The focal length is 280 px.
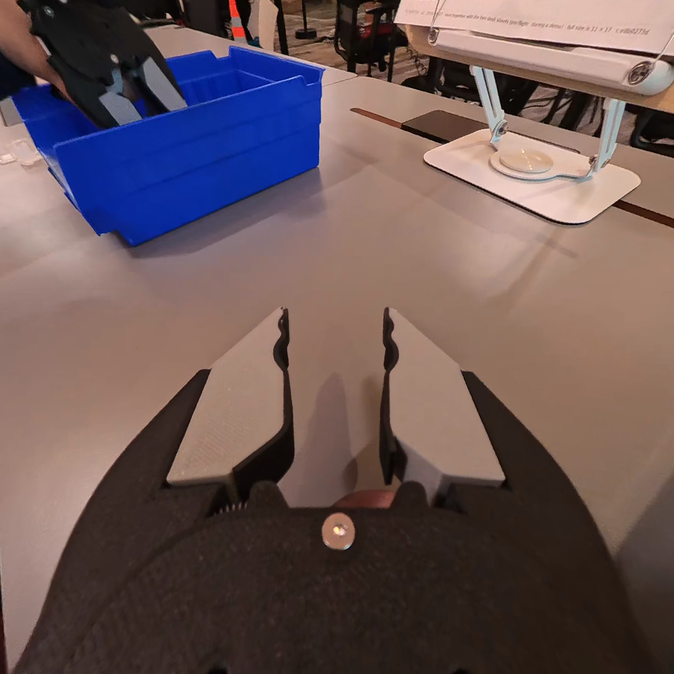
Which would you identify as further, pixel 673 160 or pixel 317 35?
pixel 317 35

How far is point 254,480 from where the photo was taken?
66 mm

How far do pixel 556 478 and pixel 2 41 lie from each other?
462 millimetres

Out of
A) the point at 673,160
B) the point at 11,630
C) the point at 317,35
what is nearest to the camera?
the point at 11,630

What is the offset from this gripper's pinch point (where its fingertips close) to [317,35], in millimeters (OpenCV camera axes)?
(-319, -5014, 4571)

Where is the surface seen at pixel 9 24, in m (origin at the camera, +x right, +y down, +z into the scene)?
(-0.269, -0.257, 0.233)

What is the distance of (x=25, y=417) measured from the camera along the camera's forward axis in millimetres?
197

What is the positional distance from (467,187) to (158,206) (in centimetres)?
35.8

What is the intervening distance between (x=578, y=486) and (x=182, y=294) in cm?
32.3

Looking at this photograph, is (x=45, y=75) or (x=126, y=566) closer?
(x=126, y=566)

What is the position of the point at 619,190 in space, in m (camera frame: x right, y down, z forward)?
(0.329, -0.171, 0.330)

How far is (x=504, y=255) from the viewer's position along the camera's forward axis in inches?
10.96

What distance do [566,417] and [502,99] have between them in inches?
86.79

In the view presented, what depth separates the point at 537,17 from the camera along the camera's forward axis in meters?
0.230

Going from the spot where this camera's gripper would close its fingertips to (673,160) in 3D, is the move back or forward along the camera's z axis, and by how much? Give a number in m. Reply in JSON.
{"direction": "forward", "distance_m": 0.223}

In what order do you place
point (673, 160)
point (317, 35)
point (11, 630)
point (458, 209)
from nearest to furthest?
point (11, 630), point (458, 209), point (673, 160), point (317, 35)

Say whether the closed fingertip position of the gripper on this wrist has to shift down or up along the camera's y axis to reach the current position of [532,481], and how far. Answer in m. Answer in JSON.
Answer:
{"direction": "down", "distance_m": 0.046}

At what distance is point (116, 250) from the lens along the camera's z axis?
0.999 feet

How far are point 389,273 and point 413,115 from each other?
0.420 meters

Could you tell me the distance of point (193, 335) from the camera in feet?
0.767

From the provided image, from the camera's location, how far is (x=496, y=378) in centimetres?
20.1

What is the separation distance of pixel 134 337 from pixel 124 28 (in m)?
0.282

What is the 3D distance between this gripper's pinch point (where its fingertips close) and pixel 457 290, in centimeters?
15.0

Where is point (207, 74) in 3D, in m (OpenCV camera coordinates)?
(-0.188, -0.380, 0.409)

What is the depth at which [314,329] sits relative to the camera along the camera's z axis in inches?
9.17

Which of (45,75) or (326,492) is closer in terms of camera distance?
(326,492)

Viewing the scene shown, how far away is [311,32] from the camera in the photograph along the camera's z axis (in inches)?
182.56
